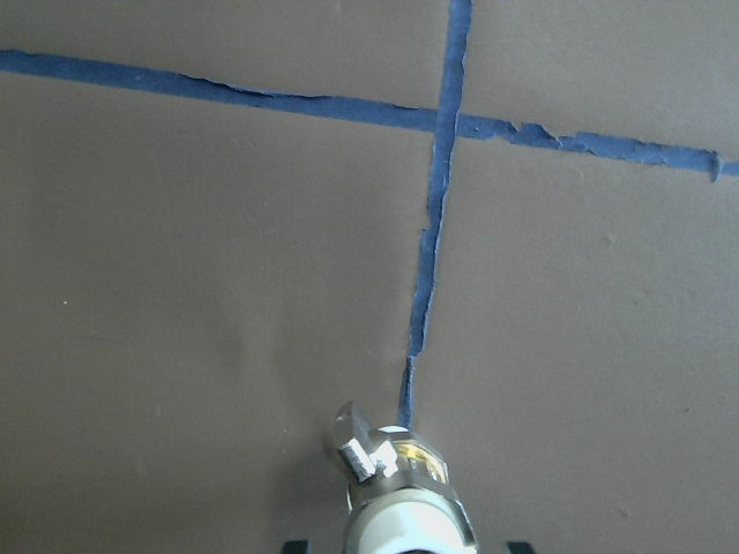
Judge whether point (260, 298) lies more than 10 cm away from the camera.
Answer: Yes
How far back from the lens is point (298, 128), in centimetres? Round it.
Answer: 24 cm
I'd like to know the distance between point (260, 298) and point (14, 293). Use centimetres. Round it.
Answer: 11 cm
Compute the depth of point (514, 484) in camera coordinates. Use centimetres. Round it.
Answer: 25 cm
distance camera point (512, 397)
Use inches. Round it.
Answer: 10 in
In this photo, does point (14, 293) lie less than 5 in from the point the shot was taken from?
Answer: No
